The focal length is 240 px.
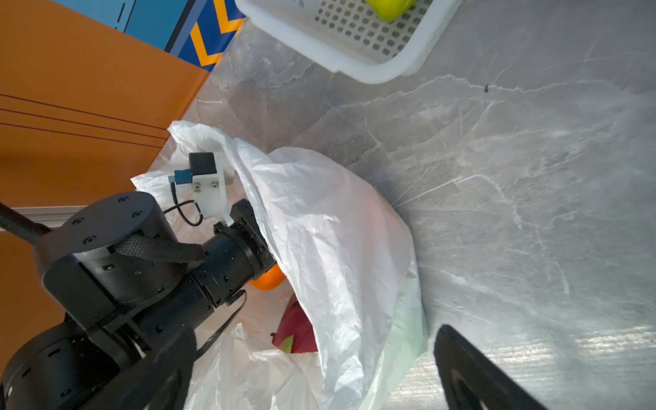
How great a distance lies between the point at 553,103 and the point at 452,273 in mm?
172

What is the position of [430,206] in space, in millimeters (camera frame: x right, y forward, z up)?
(114, 279, -1)

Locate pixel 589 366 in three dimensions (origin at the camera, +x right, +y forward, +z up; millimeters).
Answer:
(217, 220, -126)

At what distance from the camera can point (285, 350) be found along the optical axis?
0.922 feet

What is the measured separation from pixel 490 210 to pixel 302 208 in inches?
7.48

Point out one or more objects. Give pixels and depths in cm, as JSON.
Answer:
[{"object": "pink-and-green dragon fruit", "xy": [298, 330], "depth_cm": 28.7}]

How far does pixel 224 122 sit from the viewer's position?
0.472 meters

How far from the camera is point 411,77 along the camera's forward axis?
0.934 feet

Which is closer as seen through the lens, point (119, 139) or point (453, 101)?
point (453, 101)

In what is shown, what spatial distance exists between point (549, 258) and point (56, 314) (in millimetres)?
986

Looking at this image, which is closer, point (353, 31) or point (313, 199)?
point (313, 199)

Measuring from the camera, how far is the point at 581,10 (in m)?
0.212

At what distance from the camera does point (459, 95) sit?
26.0 centimetres

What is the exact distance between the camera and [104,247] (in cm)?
12.9

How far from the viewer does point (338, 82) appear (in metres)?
0.334

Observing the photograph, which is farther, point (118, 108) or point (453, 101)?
point (118, 108)

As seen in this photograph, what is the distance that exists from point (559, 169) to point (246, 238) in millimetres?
288

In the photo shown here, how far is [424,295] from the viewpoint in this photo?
0.938 feet
